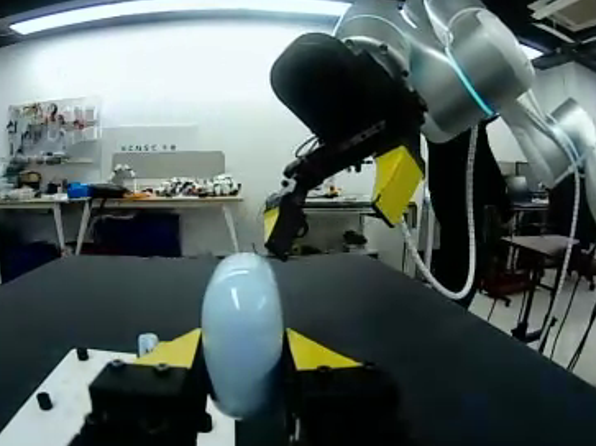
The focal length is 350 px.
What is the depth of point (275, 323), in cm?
10.6
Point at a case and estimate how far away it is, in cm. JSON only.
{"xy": [242, 340], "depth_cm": 9.9}
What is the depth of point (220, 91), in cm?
313.7
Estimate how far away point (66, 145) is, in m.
3.046
